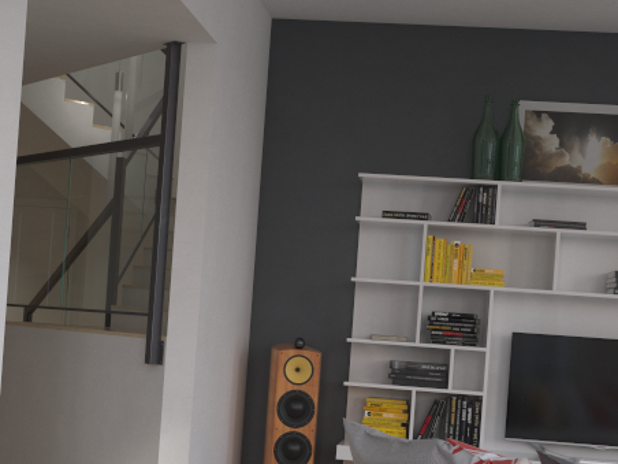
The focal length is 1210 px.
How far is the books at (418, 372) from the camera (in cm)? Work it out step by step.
Edge pixels: (388, 371), (448, 376)
Actual span ≈ 34.6 cm
Span in the image = √((448 - 388)² + (376 - 371)²) = 60 px
Distance = focal length · actual span / span in the image = 1210 · 34.6 / 60 = 697.8 cm
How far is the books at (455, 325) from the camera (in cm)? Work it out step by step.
Edge pixels: (427, 325), (478, 325)
Actual span ≈ 29.6 cm
Span in the image = 478 - 427 = 51 px
Distance = focal length · actual span / span in the image = 1210 · 29.6 / 51 = 702.3 cm
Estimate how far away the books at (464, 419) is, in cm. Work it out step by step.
Edge pixels: (464, 396), (464, 441)
Actual span ≈ 26.5 cm
Span in the image = 441 - 396 = 45 px
Distance = focal length · actual span / span in the image = 1210 · 26.5 / 45 = 712.6 cm
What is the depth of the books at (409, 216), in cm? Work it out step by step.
Edge pixels: (381, 213), (430, 216)
Actual span ≈ 28.6 cm
Span in the image = √((430 - 381)² + (216 - 213)²) = 49 px
Distance = focal length · actual span / span in the image = 1210 · 28.6 / 49 = 706.2 cm
